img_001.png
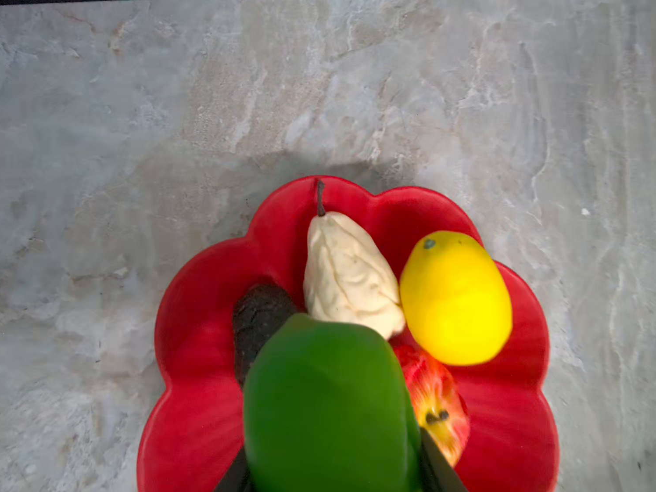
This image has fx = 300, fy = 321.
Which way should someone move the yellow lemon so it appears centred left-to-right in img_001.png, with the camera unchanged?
left
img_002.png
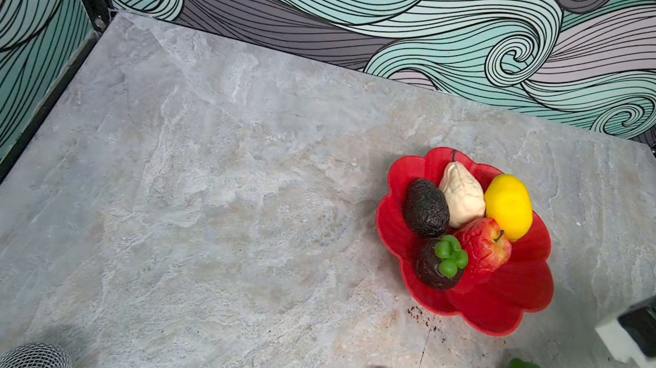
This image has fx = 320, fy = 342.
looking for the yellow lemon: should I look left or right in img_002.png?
right
